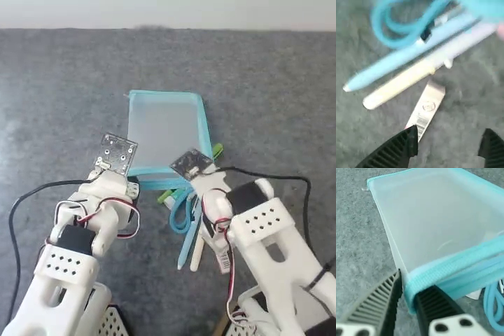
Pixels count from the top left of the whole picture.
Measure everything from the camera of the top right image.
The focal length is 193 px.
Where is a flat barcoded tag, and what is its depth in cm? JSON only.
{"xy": [424, 110], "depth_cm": 16.5}
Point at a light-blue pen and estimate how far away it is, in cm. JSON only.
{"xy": [409, 55], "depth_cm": 14.9}
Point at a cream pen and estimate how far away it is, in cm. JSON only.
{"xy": [398, 87], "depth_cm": 15.7}
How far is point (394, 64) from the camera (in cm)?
15.2
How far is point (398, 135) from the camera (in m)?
0.12
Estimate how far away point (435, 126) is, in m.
0.18
